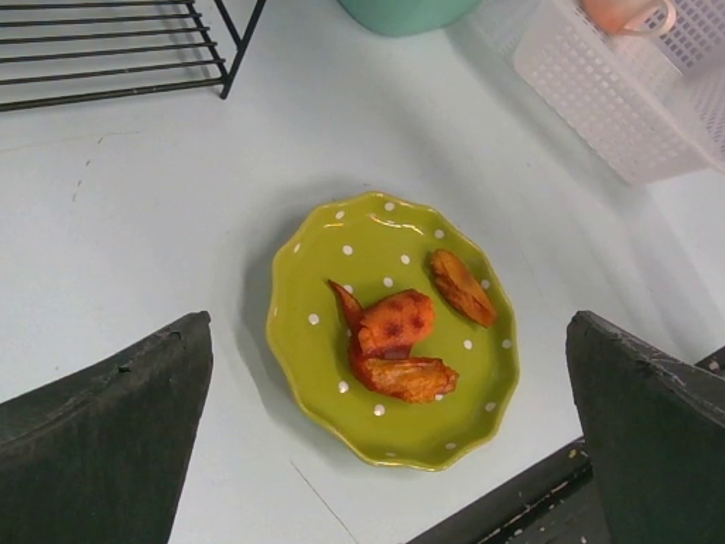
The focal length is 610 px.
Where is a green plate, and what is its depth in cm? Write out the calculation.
Location: (366, 238)
Opposite edges: (288, 242), (500, 420)
Size in pixels = √((500 - 288)² + (420 - 242)²) = 277 px
Real size ≈ 19.1 cm
Distance from the camera = focal length × real size / size in pixels = 610 × 19.1 / 277 = 42.1 cm
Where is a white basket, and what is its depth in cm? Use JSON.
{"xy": [625, 96], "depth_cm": 55.3}
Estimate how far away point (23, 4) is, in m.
0.403
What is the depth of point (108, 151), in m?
0.390
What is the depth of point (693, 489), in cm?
8.5
